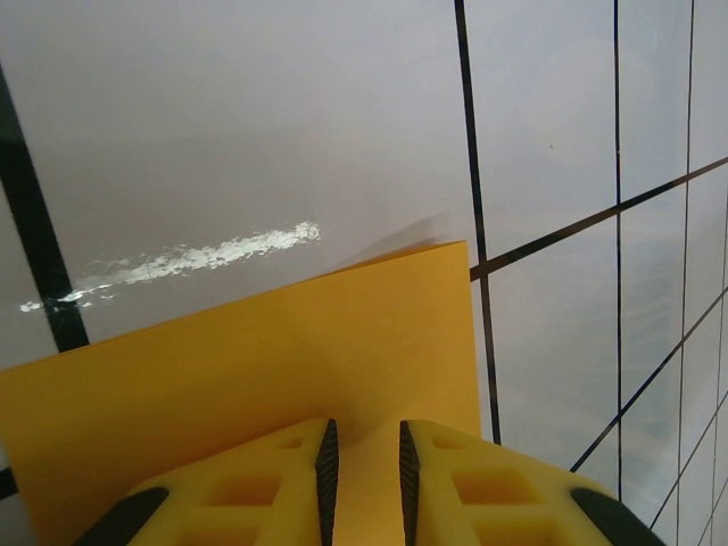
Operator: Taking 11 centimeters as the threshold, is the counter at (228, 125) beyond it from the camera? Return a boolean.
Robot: False
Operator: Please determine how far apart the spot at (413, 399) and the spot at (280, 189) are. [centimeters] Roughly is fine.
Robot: About 6 centimeters
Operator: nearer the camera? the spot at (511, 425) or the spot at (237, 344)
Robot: The spot at (237, 344)
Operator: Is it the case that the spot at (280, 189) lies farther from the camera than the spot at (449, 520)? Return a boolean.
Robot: True
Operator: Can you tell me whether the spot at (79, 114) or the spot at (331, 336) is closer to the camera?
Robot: The spot at (79, 114)
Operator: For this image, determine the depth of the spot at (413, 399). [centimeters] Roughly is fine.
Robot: About 11 centimeters
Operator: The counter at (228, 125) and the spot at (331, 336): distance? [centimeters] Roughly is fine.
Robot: About 4 centimeters
